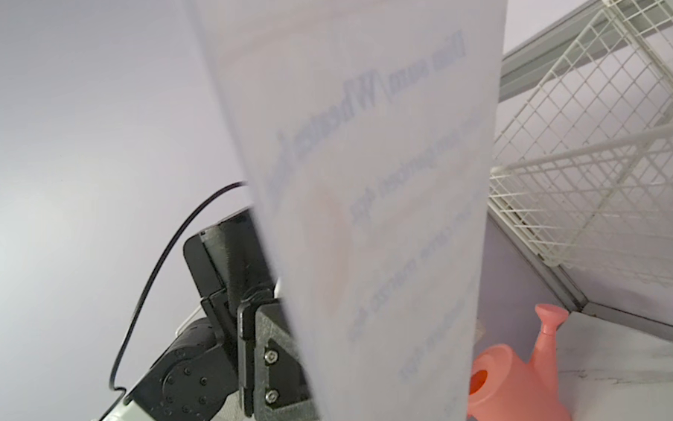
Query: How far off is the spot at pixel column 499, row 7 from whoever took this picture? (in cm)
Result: The camera is 10.9 centimeters from the spot at pixel column 499, row 7.
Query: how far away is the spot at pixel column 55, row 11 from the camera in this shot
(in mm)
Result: Looks like 748 millimeters.
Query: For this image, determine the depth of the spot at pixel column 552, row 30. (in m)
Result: That's 0.412 meters.
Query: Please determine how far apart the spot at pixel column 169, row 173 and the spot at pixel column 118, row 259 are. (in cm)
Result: That's roughly 13.6 centimeters.
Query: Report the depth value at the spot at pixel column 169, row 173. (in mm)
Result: Close to 765 millimeters.
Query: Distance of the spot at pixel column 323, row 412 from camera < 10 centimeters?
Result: yes
